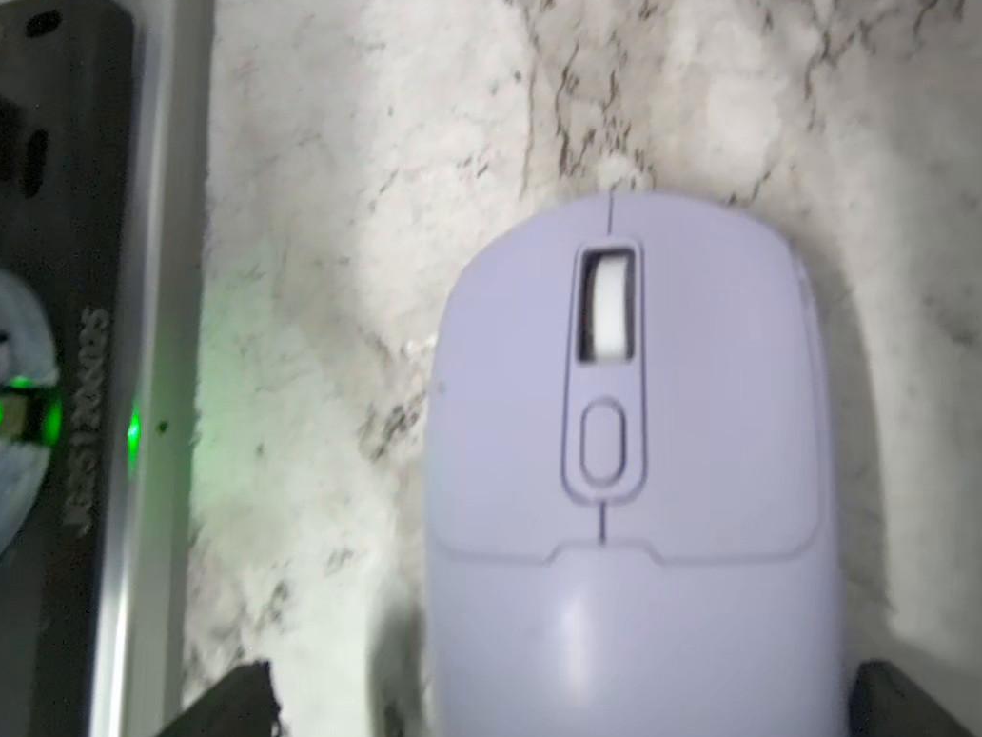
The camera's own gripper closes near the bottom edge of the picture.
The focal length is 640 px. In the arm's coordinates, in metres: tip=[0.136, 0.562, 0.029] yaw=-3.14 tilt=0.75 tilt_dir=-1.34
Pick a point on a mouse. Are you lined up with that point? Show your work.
Mouse: at (622, 533)
Going straight down, the gripper lands at: (577, 721)
Error right in the image: about 0.010 m
Error up in the image: about 0.025 m
Image right, in the arm's axes = (cos(yaw), sin(yaw)) = (cos(-3.14), sin(-3.14)) = (-1.000, -0.002)
Image up, in the arm's axes = (-sin(yaw), cos(yaw)) = (0.002, -1.000)
Move = error right * image right + error up * image up = 0.010 * (-1.000, -0.002) + 0.025 * (0.002, -1.000) = (-0.010, -0.025) m
Goal = tip + move = (0.136, 0.562) + (-0.010, -0.025) = (0.126, 0.537) m
Length of the move = sqrt((-0.010)^2 + (-0.025)^2) = 0.027 m
Lined up (within 0.02 m)? 0.027 >= 0.02, so no
